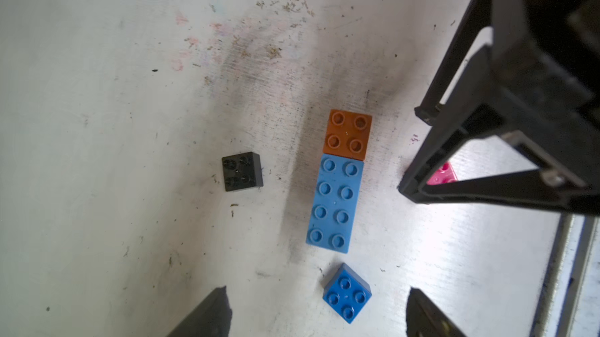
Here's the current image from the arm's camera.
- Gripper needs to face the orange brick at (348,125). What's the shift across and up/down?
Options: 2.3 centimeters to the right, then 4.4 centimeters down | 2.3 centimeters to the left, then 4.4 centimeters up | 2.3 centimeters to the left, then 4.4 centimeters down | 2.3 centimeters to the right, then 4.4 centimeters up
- 2.3 centimeters to the right, then 4.4 centimeters up
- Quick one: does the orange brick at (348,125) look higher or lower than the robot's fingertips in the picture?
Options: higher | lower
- higher
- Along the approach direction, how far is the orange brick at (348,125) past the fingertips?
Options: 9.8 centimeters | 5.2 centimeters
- 9.8 centimeters
